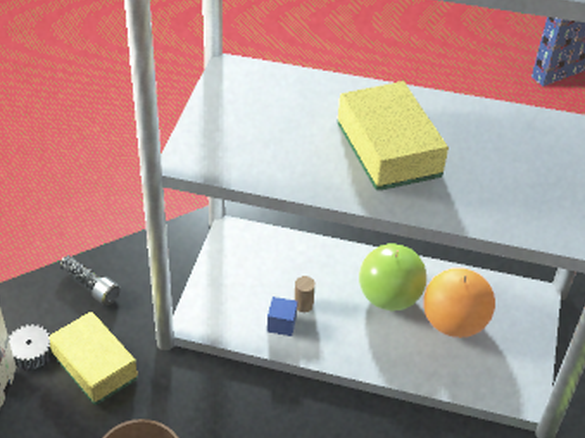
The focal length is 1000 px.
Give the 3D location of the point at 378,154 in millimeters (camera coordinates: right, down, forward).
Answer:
(80, -60, 953)

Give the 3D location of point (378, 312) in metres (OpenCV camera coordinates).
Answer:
(0.102, 0.112, 1.202)

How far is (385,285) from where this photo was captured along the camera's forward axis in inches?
45.53

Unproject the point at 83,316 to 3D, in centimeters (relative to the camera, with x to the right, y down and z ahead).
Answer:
(-24.3, 11.4, 115.1)

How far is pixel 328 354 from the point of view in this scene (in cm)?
115.5

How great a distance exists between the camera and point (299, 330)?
1178 mm

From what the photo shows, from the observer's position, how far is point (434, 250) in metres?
1.298

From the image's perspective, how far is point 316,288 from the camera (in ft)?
4.015

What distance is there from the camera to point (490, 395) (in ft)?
3.694

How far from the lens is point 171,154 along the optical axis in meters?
1.000

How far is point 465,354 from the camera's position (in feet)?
3.820

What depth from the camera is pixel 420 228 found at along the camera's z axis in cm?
94.4
